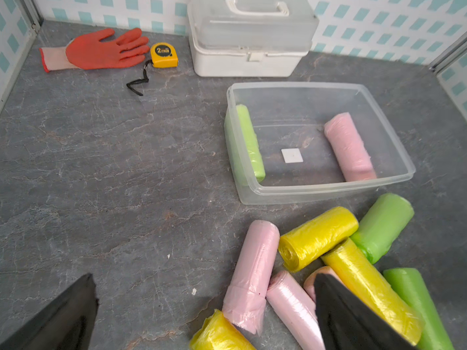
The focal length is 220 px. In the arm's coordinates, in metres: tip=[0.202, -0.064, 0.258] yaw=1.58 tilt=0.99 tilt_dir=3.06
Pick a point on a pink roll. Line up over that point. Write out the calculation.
Pink roll: at (244, 302)
Going straight down, the gripper lands at: (178, 294)
Error right in the image ≈ 0.081 m
Error up in the image ≈ -0.009 m
Image right, in the arm's axes = (cos(yaw), sin(yaw)) = (cos(1.58), sin(1.58)) = (-0.009, 1.000)
Image up, in the arm's axes = (-sin(yaw), cos(yaw)) = (-1.000, -0.009)
Move = error right × image right + error up × image up = 0.081 × (-0.009, 1.000) + (-0.009) × (-1.000, -0.009) = (0.008, 0.081) m
Target = tip + move = (0.202, -0.064) + (0.008, 0.081) = (0.210, 0.017) m
Distance to move = √(0.008² + 0.081²) = 0.081 m
Lined up before moving (within 0.02 m)? 0.081 ≥ 0.02, so no
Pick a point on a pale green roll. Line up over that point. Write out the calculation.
Pale green roll: at (385, 221)
Going straight down, the gripper lands at: (178, 294)
Error right in the image ≈ 0.341 m
Error up in the image ≈ 0.100 m
Image right, in the arm's axes = (cos(yaw), sin(yaw)) = (cos(1.58), sin(1.58)) = (-0.009, 1.000)
Image up, in the arm's axes = (-sin(yaw), cos(yaw)) = (-1.000, -0.009)
Move = error right × image right + error up × image up = 0.341 × (-0.009, 1.000) + 0.100 × (-1.000, -0.009) = (-0.103, 0.340) m
Target = tip + move = (0.202, -0.064) + (-0.103, 0.340) = (0.099, 0.276) m
Distance to move = √((-0.103)² + 0.340²) = 0.355 m
Lined up before moving (within 0.02 m)? 0.355 ≥ 0.02, so no
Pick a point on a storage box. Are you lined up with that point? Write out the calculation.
Storage box: at (290, 108)
Going straight down, the gripper lands at: (178, 294)
Error right in the image ≈ 0.214 m
Error up in the image ≈ 0.315 m
Image right, in the arm's axes = (cos(yaw), sin(yaw)) = (cos(1.58), sin(1.58)) = (-0.009, 1.000)
Image up, in the arm's axes = (-sin(yaw), cos(yaw)) = (-1.000, -0.009)
Move = error right × image right + error up × image up = 0.214 × (-0.009, 1.000) + 0.315 × (-1.000, -0.009) = (-0.317, 0.211) m
Target = tip + move = (0.202, -0.064) + (-0.317, 0.211) = (-0.115, 0.147) m
Distance to move = √((-0.317)² + 0.211²) = 0.381 m
Lined up (within 0.02 m)? 0.381 ≥ 0.02, so no
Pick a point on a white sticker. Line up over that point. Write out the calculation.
White sticker: at (292, 157)
Going straight down, the gripper lands at: (178, 294)
Error right in the image ≈ 0.220 m
Error up in the image ≈ 0.229 m
Image right, in the arm's axes = (cos(yaw), sin(yaw)) = (cos(1.58), sin(1.58)) = (-0.009, 1.000)
Image up, in the arm's axes = (-sin(yaw), cos(yaw)) = (-1.000, -0.009)
Move = error right × image right + error up × image up = 0.220 × (-0.009, 1.000) + 0.229 × (-1.000, -0.009) = (-0.231, 0.218) m
Target = tip + move = (0.202, -0.064) + (-0.231, 0.218) = (-0.029, 0.154) m
Distance to move = √((-0.231)² + 0.218²) = 0.318 m
Lined up before moving (within 0.02 m)? 0.318 ≥ 0.02, so no
